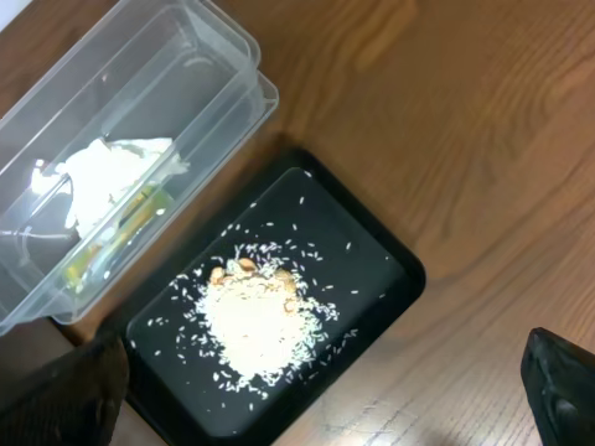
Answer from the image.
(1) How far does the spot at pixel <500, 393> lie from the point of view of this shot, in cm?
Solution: 37.0 centimetres
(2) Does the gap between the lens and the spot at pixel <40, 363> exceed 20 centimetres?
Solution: yes
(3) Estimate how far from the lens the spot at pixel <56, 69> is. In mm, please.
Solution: 347 millimetres
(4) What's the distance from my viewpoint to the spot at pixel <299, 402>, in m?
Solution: 0.387 metres
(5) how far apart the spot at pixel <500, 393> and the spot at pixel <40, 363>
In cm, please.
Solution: 45.6 centimetres
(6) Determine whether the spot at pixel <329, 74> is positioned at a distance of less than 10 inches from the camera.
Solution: no
